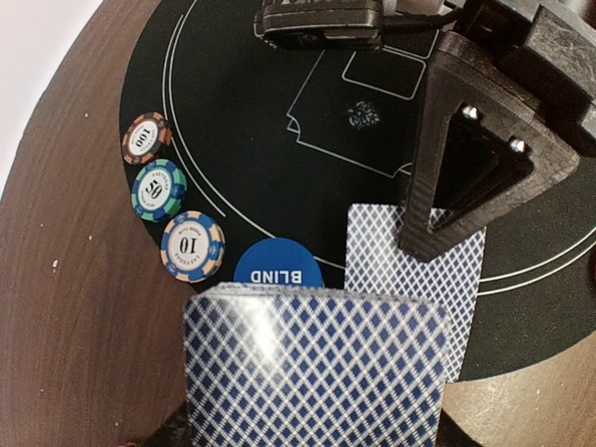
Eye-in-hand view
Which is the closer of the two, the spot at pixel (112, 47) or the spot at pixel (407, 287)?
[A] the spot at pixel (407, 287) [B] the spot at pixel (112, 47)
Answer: A
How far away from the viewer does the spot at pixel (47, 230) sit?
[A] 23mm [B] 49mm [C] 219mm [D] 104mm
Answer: C
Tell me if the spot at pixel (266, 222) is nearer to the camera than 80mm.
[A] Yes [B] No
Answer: B
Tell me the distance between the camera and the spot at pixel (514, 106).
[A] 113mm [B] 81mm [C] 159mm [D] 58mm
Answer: B
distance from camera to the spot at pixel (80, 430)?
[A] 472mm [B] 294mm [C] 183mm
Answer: C
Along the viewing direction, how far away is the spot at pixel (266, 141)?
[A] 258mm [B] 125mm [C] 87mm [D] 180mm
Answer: D
